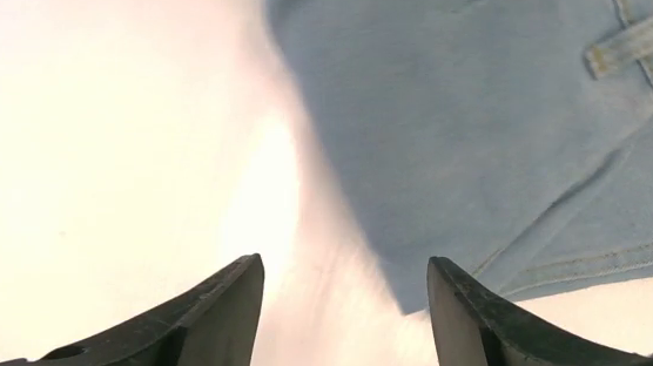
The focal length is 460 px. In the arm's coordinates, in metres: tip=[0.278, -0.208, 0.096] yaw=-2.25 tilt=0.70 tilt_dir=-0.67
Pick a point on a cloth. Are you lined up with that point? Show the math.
Cloth: pixel (489, 102)
Where the gripper would land, going straight down: (348, 212)
Error right in the image ≈ 0.067 m
Error up in the image ≈ 0.054 m
Image right, in the arm's axes = (cos(yaw), sin(yaw)) = (cos(-2.25), sin(-2.25)) = (-0.628, -0.778)
Image up, in the arm's axes = (-sin(yaw), cos(yaw)) = (0.778, -0.628)
Move = error right × image right + error up × image up = 0.067 × (-0.628, -0.778) + 0.054 × (0.778, -0.628) = (0.000, -0.086) m
Target = tip + move = (0.278, -0.208) + (0.000, -0.086) = (0.278, -0.294) m
Distance to move = √(0.000² + (-0.086)²) = 0.086 m
Lined up (within 0.02 m)? 0.086 ≥ 0.02, so no
